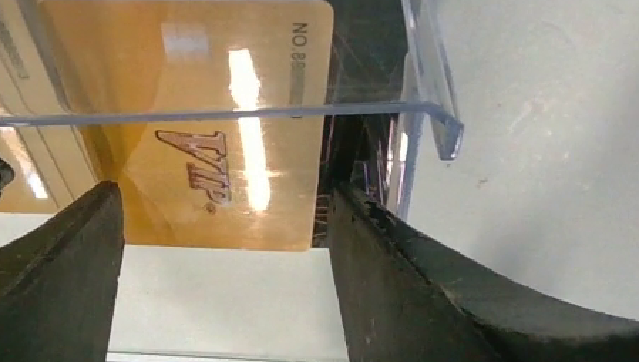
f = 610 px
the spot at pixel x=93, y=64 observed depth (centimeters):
11.6
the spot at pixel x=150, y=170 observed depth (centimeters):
14.2
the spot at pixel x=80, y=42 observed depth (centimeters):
11.3
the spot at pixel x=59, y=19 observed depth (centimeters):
11.1
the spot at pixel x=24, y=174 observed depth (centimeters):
14.2
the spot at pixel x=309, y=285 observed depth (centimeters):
26.5
